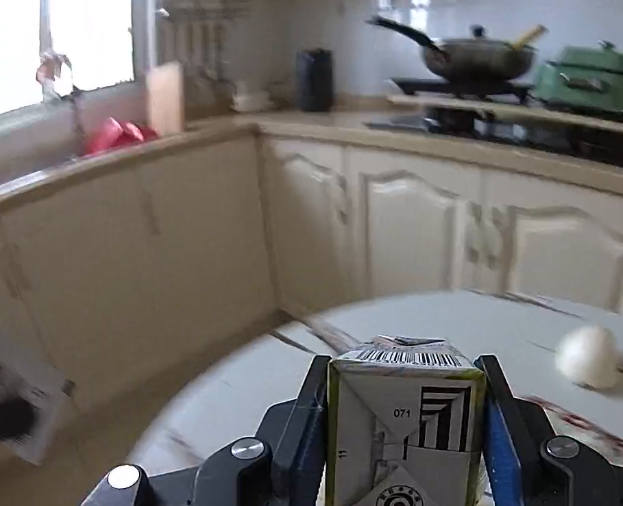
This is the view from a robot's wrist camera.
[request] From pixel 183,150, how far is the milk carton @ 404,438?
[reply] 46.9 inches.
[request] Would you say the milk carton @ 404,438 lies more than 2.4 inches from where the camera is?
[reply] Yes.
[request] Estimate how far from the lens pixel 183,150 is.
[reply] 45.7 inches.
